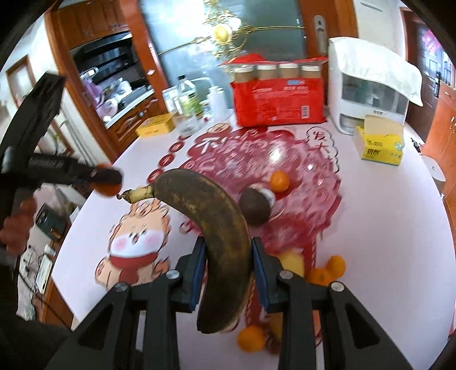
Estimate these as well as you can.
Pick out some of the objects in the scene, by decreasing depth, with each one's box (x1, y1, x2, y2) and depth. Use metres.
yellow cardboard box: [136, 113, 174, 137], 0.616 m
clear plastic bottle: [177, 75, 203, 119], 0.584 m
clear drinking glass: [172, 110, 202, 136], 0.575 m
red plastic package: [223, 54, 327, 127], 0.439 m
small orange fruit: [269, 171, 290, 193], 0.317 m
dark round fruit: [239, 188, 271, 226], 0.274 m
small orange fruit: [326, 255, 346, 279], 0.204 m
small orange fruit: [306, 268, 333, 286], 0.193 m
small orange fruit: [237, 325, 266, 353], 0.164 m
small orange fruit: [89, 163, 122, 197], 0.163 m

